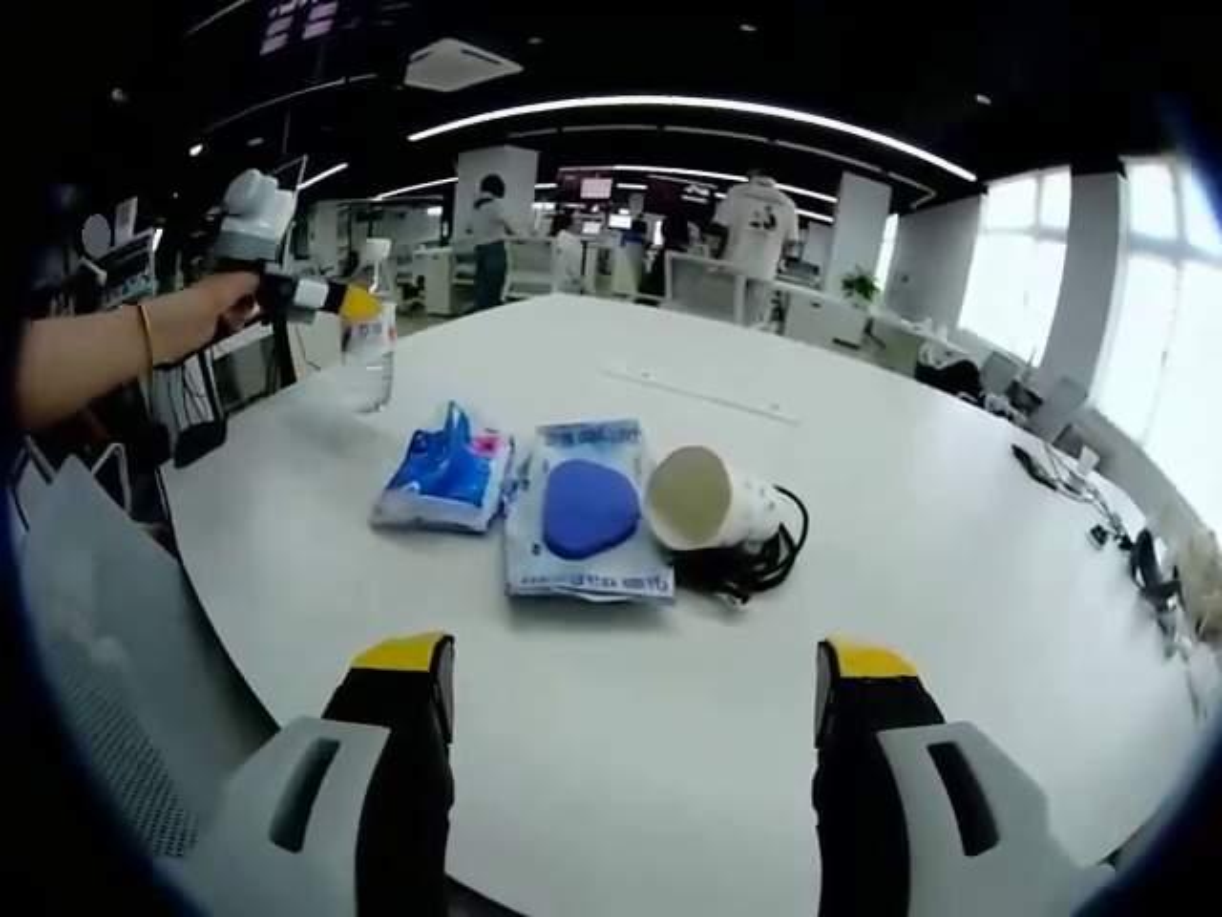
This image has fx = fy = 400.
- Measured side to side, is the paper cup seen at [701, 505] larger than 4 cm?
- yep
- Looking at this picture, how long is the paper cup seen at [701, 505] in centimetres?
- approximately 9.5 cm
